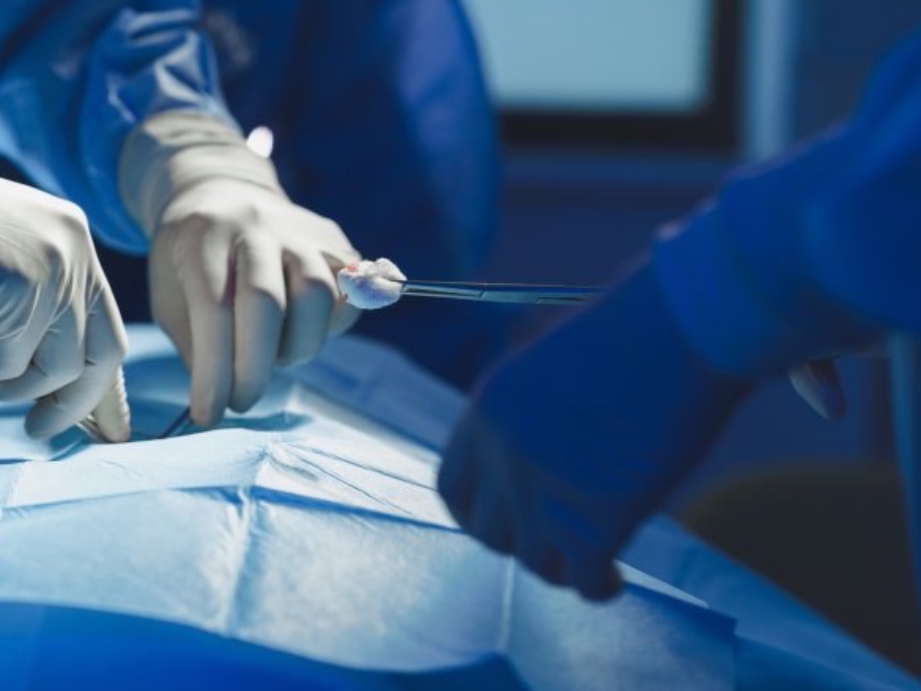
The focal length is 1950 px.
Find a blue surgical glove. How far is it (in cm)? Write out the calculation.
Location: (583, 438)
Edges: (495, 548), (674, 325)
Size in pixels = sqrt((674 - 495)**2 + (548 - 325)**2) = 286 px
True size ~ 11.6 cm
Distance = focal length * true size / size in pixels = 1950 * 11.6 / 286 = 79.1 cm
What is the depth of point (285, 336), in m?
1.105
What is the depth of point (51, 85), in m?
1.353
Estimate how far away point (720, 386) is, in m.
0.763
